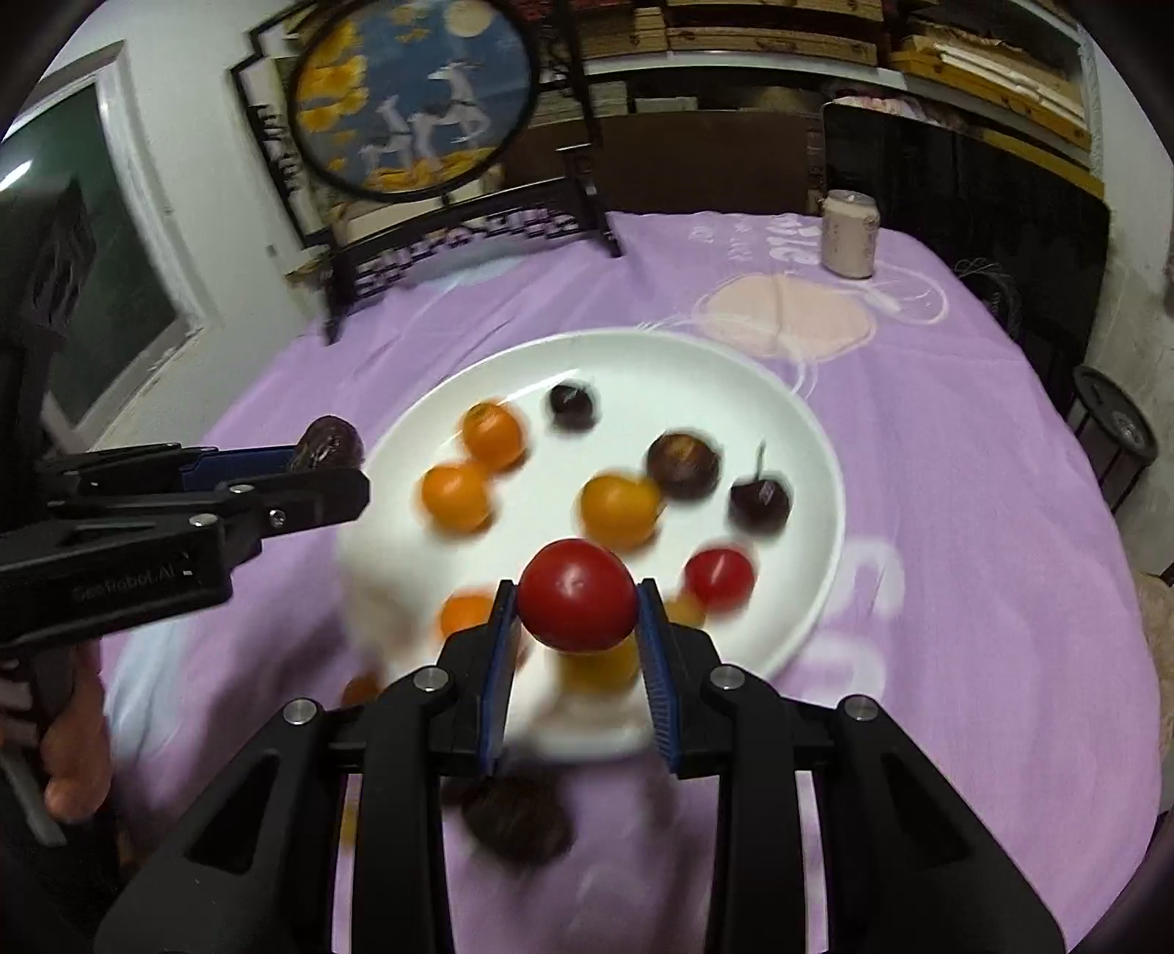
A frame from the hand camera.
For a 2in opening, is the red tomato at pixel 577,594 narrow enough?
Yes.
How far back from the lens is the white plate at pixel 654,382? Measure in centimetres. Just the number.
28.6
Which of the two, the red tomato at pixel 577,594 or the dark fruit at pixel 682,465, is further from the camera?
dark fruit
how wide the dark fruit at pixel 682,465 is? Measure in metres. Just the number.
0.039
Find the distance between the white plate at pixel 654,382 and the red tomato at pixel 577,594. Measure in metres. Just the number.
0.207
